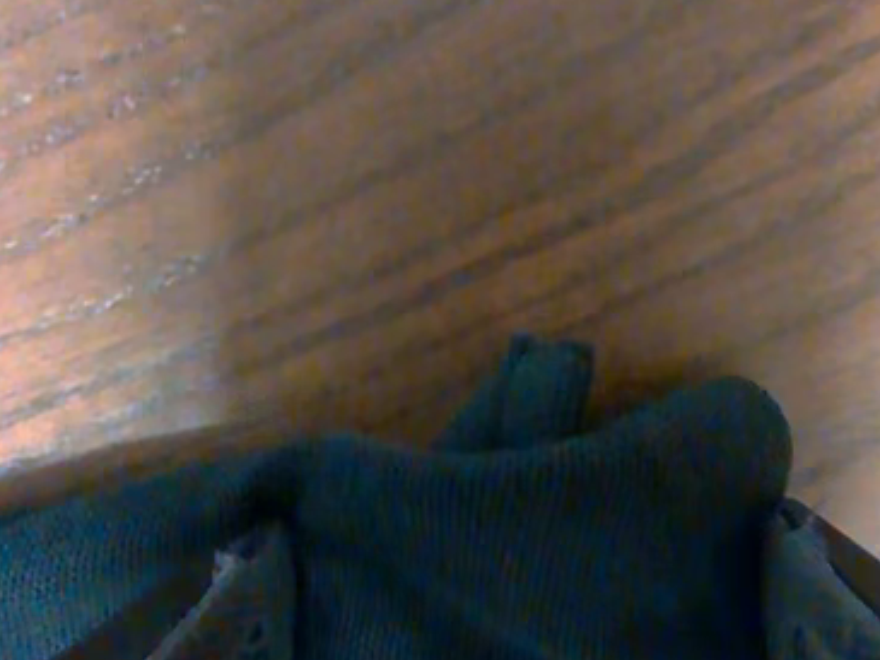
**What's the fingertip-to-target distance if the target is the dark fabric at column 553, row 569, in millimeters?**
5 mm

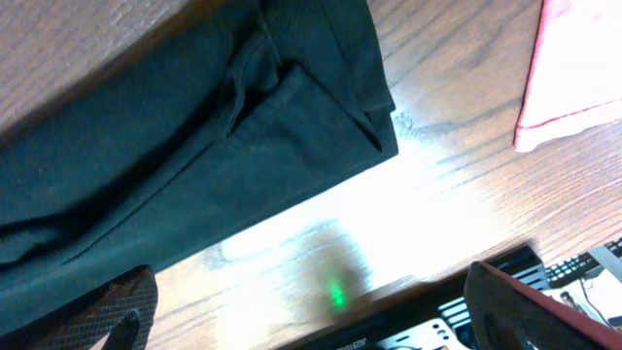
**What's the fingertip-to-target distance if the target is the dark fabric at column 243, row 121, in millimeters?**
103 mm

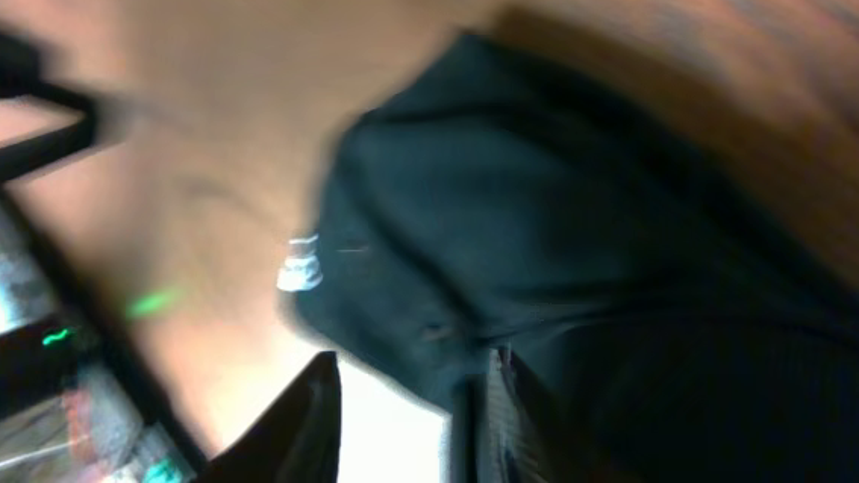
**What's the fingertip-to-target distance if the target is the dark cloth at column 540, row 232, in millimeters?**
80 mm

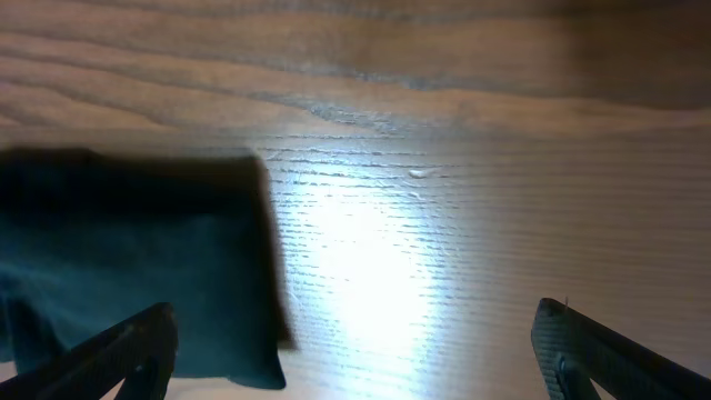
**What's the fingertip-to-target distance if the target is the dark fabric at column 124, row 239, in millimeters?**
148 mm

